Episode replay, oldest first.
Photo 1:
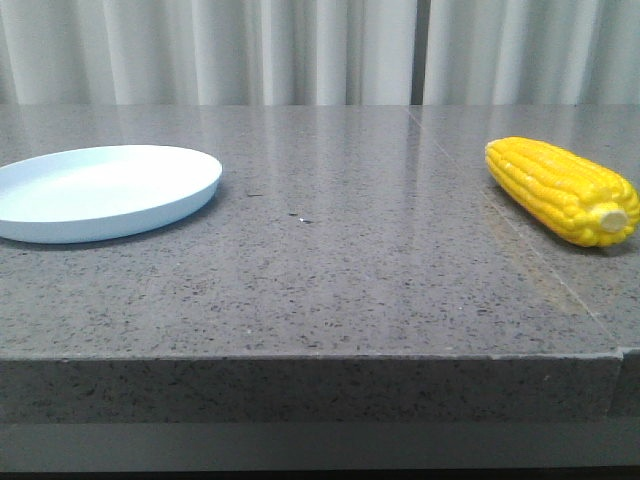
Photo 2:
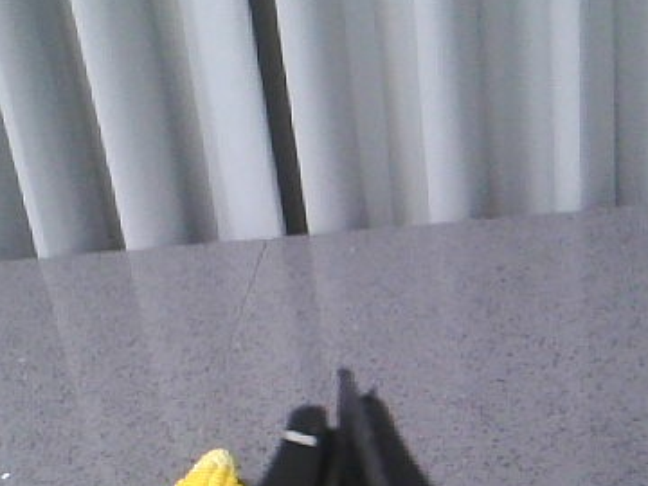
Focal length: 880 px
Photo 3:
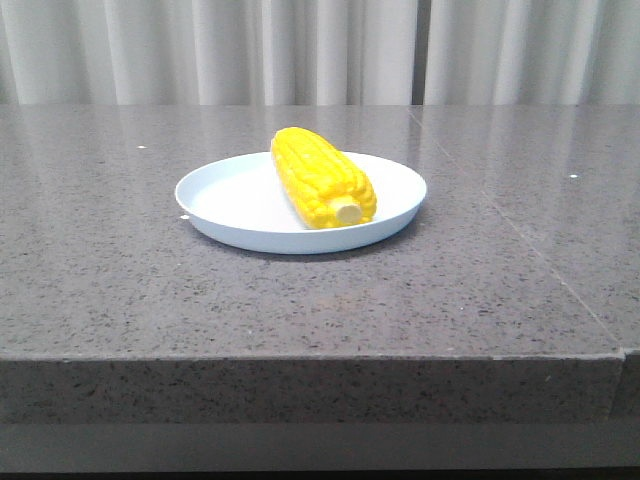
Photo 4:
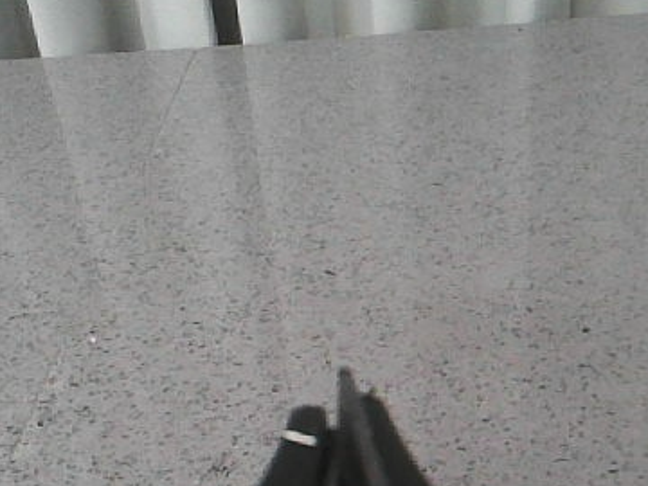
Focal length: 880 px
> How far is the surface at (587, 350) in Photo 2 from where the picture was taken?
569 millimetres
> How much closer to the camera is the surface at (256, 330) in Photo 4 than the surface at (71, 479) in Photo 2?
103 millimetres
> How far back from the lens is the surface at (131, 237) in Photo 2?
838 millimetres
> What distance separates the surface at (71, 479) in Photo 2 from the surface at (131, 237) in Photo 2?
359 millimetres
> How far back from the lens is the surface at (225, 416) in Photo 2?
551 millimetres
